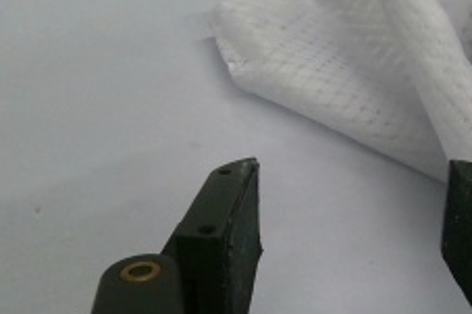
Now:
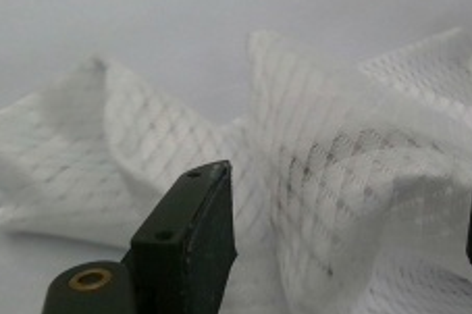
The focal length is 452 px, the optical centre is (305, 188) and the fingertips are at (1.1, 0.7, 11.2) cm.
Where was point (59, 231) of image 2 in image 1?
[272, 97]
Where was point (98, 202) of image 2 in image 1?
[313, 85]
